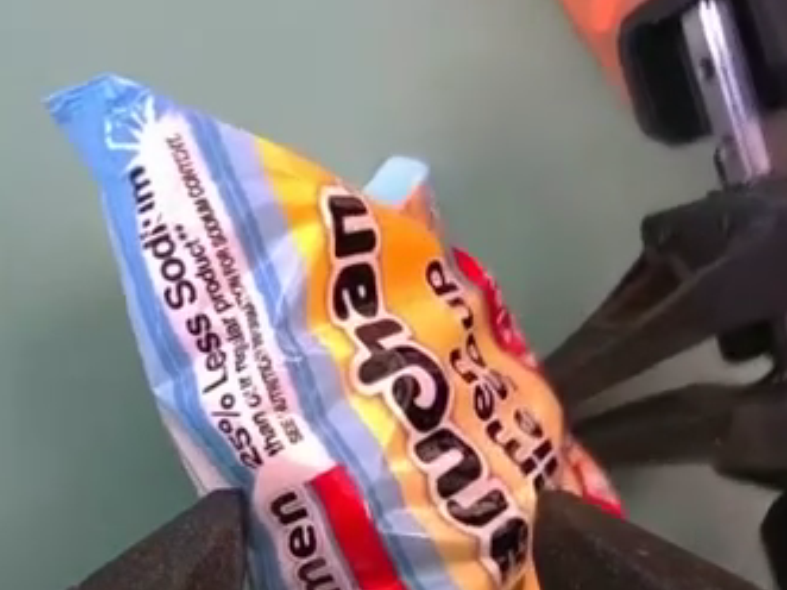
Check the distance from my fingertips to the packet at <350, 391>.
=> 0.8 inches
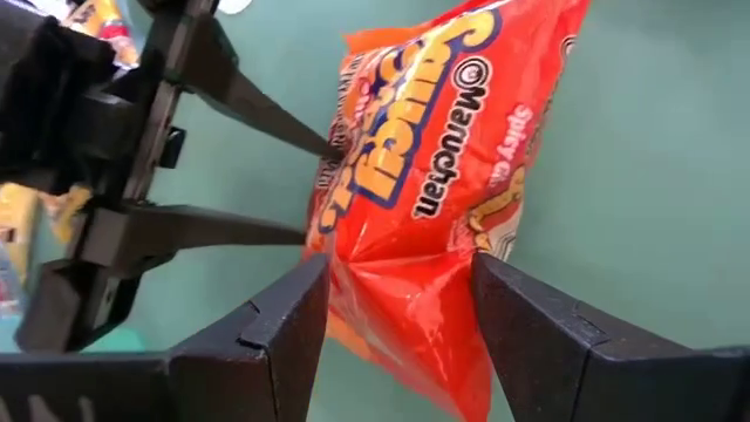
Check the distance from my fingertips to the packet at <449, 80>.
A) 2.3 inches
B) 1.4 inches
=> A) 2.3 inches
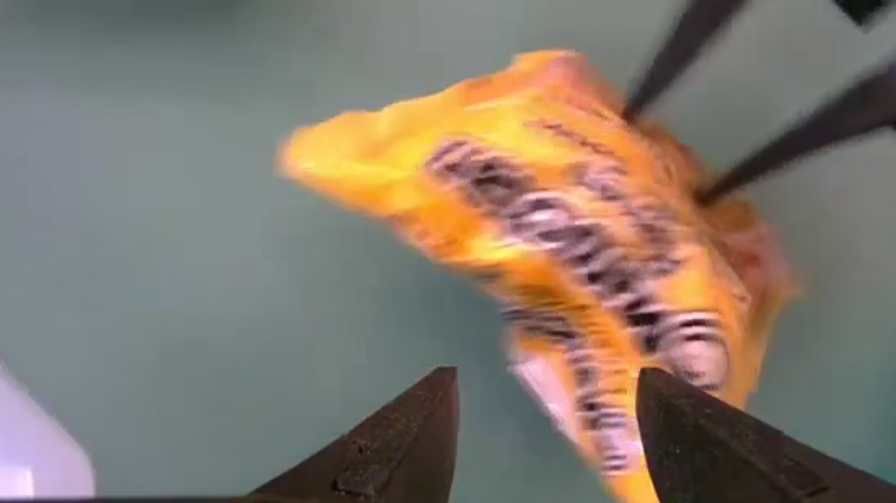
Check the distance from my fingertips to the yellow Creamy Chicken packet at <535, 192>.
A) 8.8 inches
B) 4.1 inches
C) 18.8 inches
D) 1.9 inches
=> D) 1.9 inches
